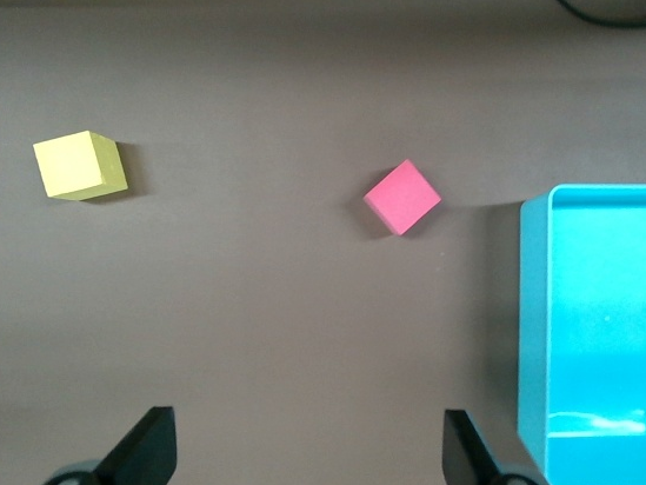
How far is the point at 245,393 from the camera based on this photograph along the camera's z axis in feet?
1.876

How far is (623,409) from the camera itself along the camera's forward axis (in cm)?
55.0

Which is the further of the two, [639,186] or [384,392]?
[384,392]

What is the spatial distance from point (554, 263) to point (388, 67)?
12.42 inches

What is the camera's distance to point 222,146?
0.564 meters

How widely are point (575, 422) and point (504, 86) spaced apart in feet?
1.410

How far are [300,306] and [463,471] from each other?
1.480 feet

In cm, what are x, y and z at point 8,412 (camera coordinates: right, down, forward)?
(-39.7, 21.6, 58.5)

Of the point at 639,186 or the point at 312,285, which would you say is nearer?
the point at 639,186

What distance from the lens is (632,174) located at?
1.782 ft

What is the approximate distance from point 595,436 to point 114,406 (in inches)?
24.06

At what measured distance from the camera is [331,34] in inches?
21.85

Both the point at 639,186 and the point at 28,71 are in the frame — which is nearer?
the point at 639,186

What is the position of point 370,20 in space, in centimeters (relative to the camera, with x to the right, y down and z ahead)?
(5.7, -26.8, 55.3)

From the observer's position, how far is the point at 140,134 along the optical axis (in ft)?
1.865

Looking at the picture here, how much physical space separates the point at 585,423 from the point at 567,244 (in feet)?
0.752

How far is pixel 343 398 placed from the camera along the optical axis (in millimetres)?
566

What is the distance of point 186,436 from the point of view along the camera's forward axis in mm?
577

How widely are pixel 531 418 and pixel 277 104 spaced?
479 millimetres

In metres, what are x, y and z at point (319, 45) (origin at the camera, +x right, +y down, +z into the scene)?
(-0.004, -0.238, 0.556)

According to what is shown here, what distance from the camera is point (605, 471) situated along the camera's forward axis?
1.575 feet
